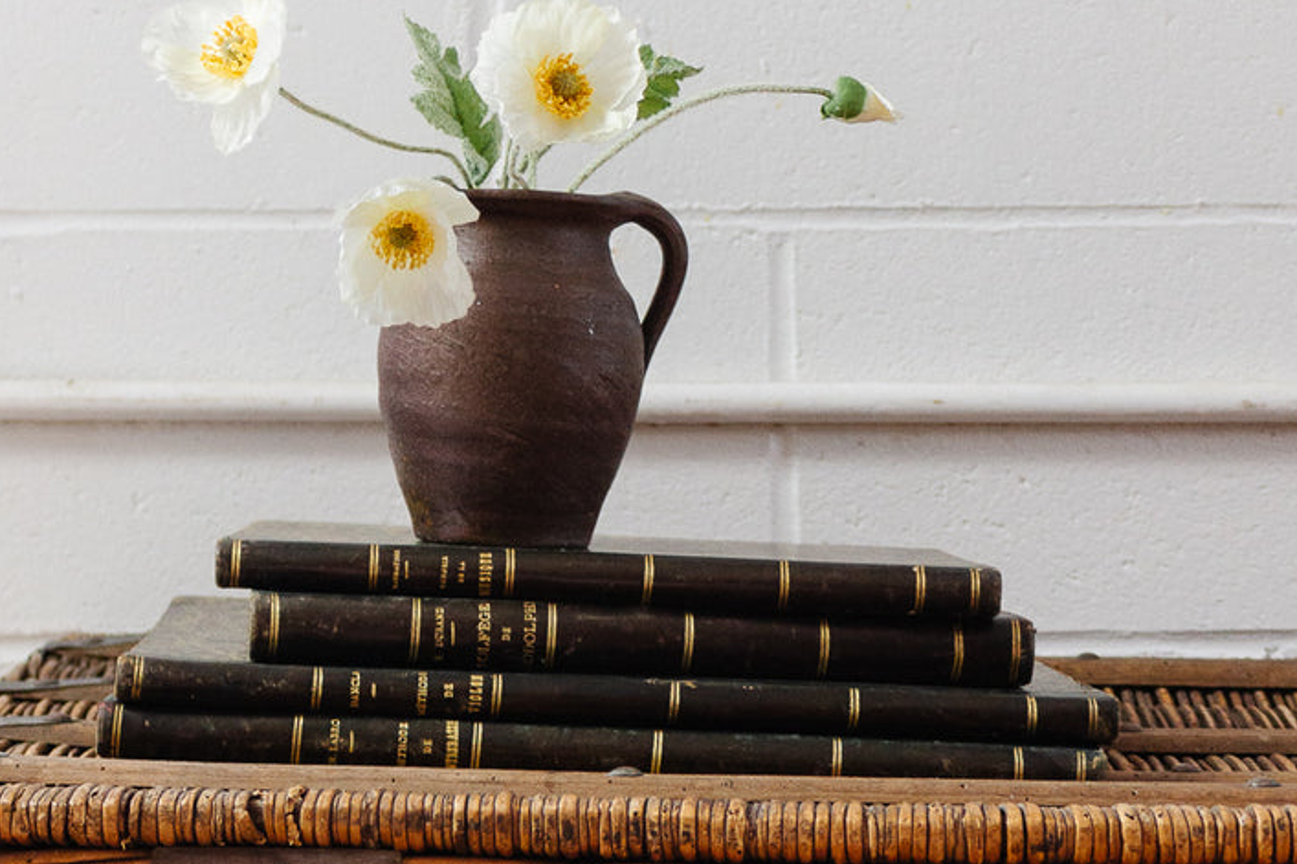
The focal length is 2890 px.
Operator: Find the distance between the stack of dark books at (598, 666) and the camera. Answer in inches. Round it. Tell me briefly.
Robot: Roughly 41in.
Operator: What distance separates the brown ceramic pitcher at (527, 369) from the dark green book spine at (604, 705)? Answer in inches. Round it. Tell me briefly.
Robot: Around 6in, point to point.
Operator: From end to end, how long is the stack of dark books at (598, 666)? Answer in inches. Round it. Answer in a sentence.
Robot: My estimate is 14in.
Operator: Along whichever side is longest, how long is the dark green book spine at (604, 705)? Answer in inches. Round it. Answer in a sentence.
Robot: It measures roughly 14in.
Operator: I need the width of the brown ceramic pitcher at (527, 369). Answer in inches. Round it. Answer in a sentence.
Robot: That'd be about 4in.
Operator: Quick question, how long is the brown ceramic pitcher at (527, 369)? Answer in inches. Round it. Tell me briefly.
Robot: around 6in
